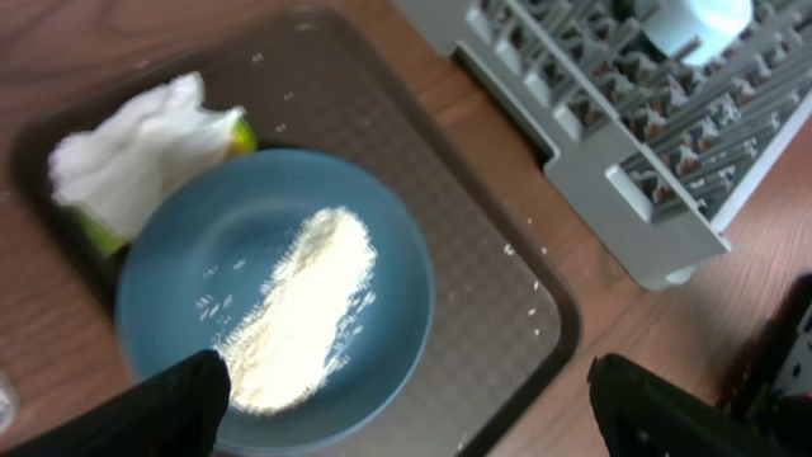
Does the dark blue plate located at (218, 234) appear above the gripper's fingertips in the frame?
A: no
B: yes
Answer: B
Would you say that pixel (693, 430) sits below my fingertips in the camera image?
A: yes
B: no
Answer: A
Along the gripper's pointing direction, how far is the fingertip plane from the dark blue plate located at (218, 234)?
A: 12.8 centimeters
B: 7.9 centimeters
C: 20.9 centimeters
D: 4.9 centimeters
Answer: C
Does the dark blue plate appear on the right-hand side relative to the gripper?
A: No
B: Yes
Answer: A
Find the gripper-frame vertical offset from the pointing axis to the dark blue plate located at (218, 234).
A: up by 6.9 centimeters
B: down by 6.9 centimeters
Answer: B
